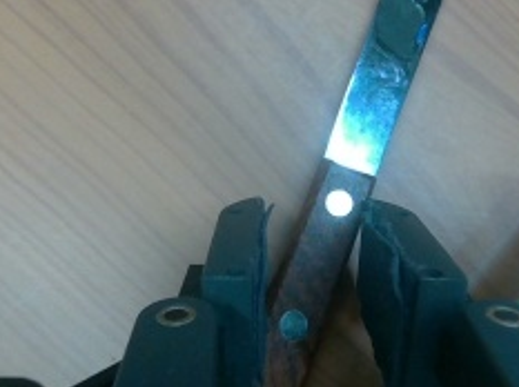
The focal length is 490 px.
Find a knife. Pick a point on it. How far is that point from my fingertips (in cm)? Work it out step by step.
Where the fingertips would meet: pixel (313, 257), depth ≈ 11.2 cm
Knife: pixel (290, 294), depth ≈ 9.1 cm
Ahead = object depth − fingertip depth = 9.1 − 11.2 = -2.1 cm
Right of the fingertips ≈ -0.6 cm
Down from the fingertips ≈ 0.6 cm
Straight-line distance = √(ahead² + right² + down²) = √((-2.1)² + (-0.6)² + 0.6²) = 2.3 cm
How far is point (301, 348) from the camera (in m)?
0.088
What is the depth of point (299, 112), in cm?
11.7
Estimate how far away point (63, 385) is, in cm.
10.4
